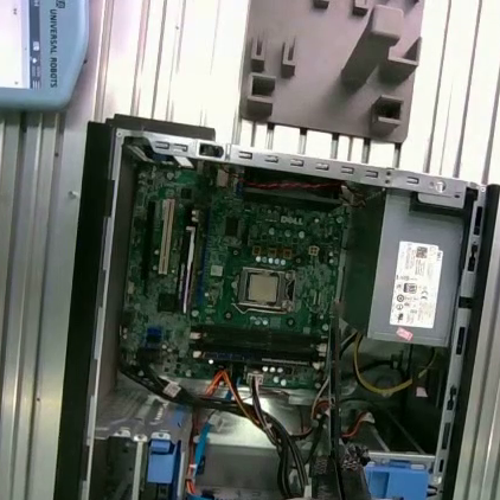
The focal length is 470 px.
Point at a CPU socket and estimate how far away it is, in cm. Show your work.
Position in the image: (265, 289)
Edge pixels: (238, 287), (292, 292)
Size in pixels = sqrt((292 - 238)^2 + (292 - 287)^2) = 54 px
Real size ≈ 6.4 cm
Depth = focal length * real size / size in pixels = 470 * 6.4 / 54 = 55.7 cm
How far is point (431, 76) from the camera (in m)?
0.580
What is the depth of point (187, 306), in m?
0.500
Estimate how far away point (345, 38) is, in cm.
55.8
